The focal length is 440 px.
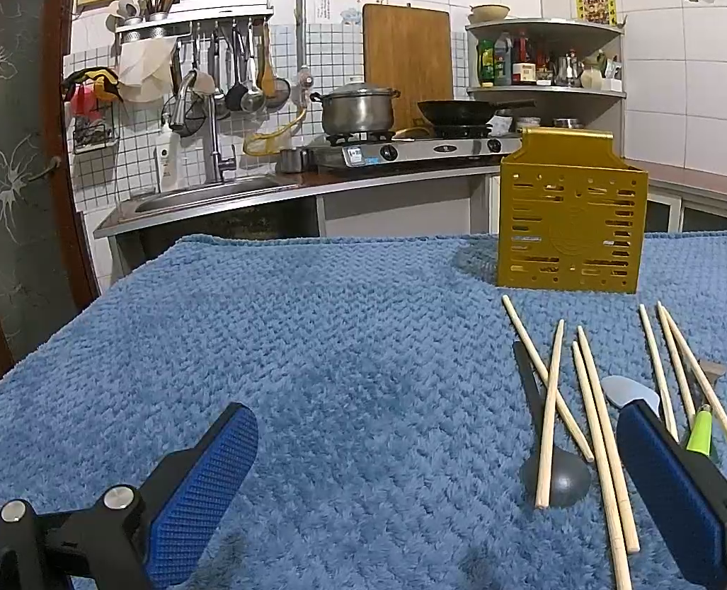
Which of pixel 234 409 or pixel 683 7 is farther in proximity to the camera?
pixel 683 7

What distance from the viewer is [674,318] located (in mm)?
329

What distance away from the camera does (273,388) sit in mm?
301

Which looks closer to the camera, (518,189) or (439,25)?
(518,189)

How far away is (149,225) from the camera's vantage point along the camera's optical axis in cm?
98.6

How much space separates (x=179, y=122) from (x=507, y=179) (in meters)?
1.103

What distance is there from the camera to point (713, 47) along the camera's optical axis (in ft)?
3.645

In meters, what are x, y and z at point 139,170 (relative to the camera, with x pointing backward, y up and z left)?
(-1.425, 0.443, 0.843)

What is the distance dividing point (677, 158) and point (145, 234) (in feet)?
6.522

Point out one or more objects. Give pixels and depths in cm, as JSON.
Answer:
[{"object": "dark spoon", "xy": [560, 474], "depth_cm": 19.6}]

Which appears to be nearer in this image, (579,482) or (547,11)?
(579,482)

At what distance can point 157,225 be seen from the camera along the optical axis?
1.052m

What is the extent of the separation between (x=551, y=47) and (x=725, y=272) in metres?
1.759

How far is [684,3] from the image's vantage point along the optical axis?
114.4cm

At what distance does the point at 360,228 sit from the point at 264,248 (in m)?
0.705

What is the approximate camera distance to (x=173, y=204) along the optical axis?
3.913ft

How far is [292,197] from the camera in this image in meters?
1.122

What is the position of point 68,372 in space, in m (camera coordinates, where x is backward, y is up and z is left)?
(-0.325, -0.069, 0.270)
